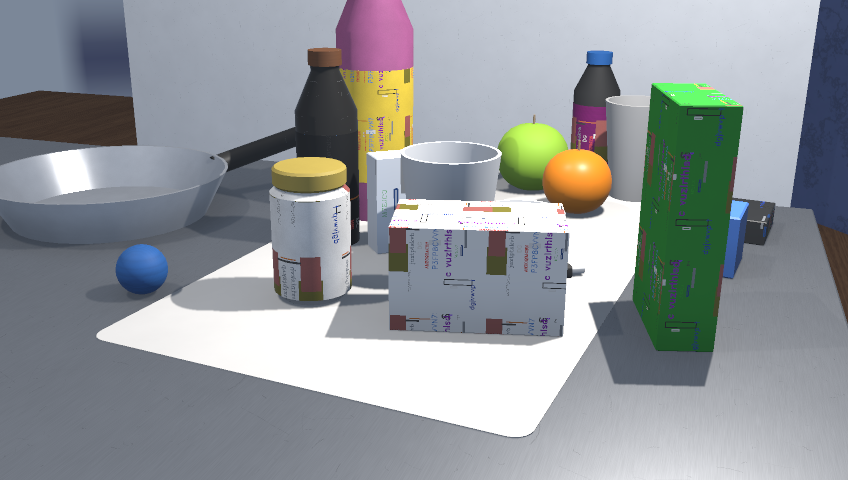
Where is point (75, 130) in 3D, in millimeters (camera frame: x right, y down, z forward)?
(-2055, -646, 5191)

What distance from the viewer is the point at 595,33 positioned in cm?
130.4

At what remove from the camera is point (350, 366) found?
0.584 m

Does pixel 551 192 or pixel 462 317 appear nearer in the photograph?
pixel 462 317

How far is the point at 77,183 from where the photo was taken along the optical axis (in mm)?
975

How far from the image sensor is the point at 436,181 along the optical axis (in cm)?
68.7

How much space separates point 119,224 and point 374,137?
0.826 ft

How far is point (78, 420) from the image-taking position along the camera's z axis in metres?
0.517

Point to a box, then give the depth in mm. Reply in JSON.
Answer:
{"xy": [478, 267], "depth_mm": 617}

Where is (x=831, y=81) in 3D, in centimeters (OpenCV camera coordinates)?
(158.0, -61.4, 341.2)

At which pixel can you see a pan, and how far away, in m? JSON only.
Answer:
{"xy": [119, 183], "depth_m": 0.992}

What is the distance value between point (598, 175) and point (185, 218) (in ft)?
1.346

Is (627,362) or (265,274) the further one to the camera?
(265,274)

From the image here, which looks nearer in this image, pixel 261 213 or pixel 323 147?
pixel 323 147

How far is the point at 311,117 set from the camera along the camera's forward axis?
76.9 cm

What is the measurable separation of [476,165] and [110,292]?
1.015 ft

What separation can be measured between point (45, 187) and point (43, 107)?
5.450m

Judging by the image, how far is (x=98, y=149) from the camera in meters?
0.994

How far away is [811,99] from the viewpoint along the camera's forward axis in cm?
351.3
